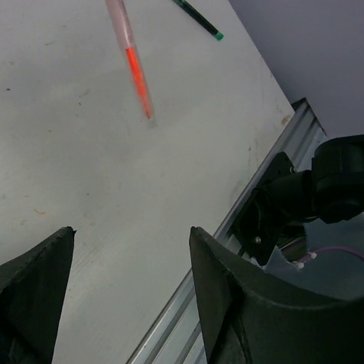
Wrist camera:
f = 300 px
left or right the green-tipped pen at pixel (197, 16): Right
tool tip to the green-tipped pen at pixel (197, 16) along axis: 41 cm
